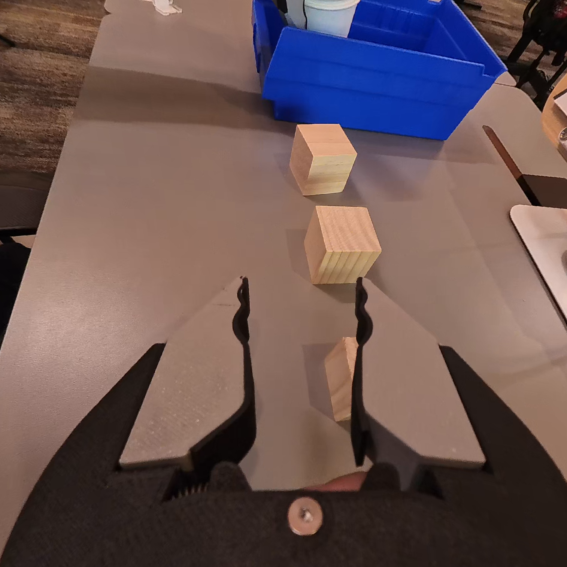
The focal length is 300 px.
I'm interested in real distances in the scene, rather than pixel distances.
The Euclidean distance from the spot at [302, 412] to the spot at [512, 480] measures 18 centimetres.
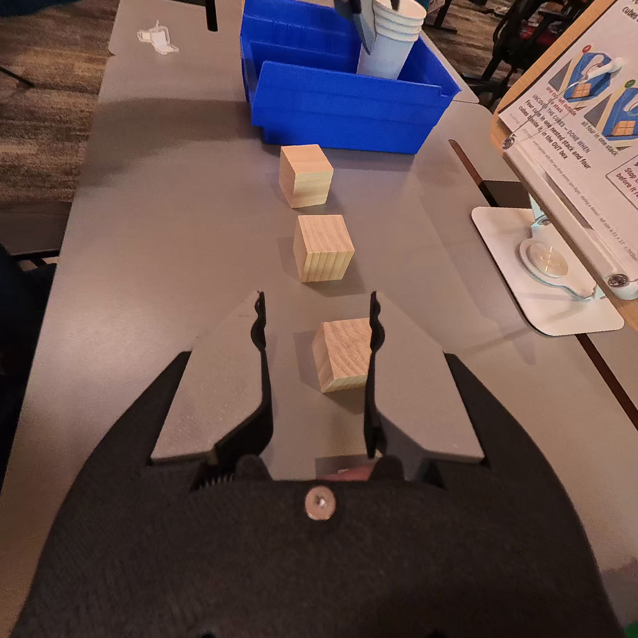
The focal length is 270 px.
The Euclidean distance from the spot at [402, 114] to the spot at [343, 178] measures 13 centimetres.
